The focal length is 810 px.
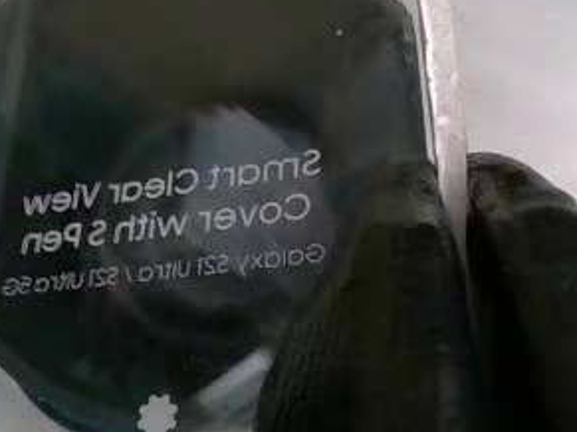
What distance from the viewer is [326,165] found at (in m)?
0.109

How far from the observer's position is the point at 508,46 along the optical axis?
75.7 centimetres

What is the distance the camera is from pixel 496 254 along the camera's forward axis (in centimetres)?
7.1

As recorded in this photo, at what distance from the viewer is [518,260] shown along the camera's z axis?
2.71 inches

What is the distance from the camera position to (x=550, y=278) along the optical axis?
65 millimetres
